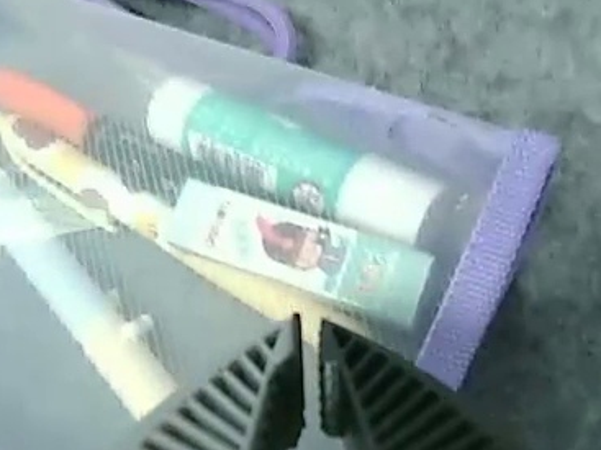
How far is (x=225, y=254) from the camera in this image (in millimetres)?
170

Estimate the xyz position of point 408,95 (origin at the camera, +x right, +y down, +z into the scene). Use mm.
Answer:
(31, -37, 209)

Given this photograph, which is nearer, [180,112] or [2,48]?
[180,112]

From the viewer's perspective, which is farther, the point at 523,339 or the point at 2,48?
the point at 2,48

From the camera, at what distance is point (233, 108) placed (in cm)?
19.1

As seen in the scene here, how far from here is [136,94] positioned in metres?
0.207

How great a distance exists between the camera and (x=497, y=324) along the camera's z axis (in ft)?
0.575

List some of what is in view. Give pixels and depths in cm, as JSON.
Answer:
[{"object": "white pen", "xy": [53, 283], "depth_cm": 19.7}, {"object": "green glue stick", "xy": [284, 159], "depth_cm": 18.0}, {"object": "pouch", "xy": [498, 231], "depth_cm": 15.2}]

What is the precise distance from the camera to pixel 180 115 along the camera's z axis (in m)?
0.197

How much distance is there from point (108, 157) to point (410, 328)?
98 mm

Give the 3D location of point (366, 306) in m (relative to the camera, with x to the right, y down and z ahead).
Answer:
(0.014, 0.018, 0.158)

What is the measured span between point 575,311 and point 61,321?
0.417 feet

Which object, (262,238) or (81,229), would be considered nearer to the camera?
(262,238)

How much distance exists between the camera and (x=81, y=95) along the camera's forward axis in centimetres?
21.4

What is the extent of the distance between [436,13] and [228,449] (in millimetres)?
162

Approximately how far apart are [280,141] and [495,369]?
0.246 feet

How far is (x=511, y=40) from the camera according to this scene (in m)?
0.211

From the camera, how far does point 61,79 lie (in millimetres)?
218
